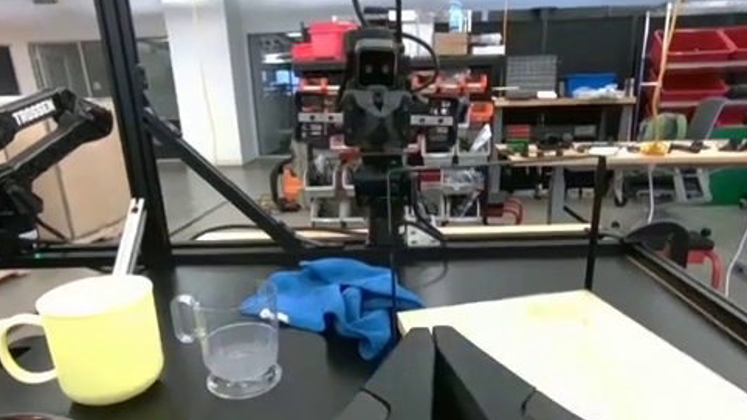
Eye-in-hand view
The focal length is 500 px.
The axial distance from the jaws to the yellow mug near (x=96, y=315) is 25.3 centimetres.
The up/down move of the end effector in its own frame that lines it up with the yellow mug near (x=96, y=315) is 12.3 centimetres down.
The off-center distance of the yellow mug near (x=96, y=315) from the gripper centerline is 23.5 centimetres to the left.
